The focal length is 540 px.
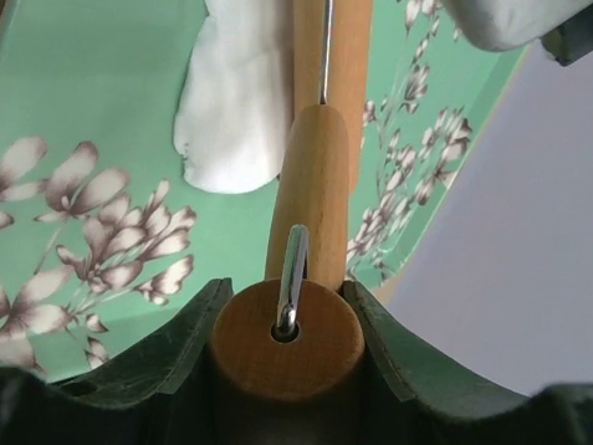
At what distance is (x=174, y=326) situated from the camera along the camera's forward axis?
0.346ft

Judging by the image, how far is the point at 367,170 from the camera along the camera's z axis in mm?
382

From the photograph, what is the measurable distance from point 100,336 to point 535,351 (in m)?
0.50

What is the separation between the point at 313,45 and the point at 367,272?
329 millimetres

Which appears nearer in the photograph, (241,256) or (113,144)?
(113,144)

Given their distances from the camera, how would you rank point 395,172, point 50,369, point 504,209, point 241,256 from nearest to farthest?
point 50,369 → point 241,256 → point 395,172 → point 504,209

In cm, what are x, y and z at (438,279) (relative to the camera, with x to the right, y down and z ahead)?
(17.0, 6.7, 65.0)

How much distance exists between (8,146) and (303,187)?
91 millimetres

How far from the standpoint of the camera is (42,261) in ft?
0.64

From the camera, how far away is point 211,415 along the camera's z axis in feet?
0.35

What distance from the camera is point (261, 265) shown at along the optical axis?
330mm

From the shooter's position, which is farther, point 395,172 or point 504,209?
point 504,209

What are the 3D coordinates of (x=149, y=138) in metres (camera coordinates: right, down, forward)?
(-0.056, -0.032, 0.205)

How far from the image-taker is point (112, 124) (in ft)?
0.62

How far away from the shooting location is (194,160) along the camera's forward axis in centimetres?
23.1

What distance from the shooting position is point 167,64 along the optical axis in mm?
192

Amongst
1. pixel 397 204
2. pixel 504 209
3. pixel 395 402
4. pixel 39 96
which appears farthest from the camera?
pixel 504 209

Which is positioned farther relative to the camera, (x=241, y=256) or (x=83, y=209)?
(x=241, y=256)

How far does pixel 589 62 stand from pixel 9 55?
59.8cm

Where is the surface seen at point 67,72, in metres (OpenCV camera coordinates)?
(-0.070, -0.046, 0.164)

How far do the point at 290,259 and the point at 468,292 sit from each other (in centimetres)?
56.3

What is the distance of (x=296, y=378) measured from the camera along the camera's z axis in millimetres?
93
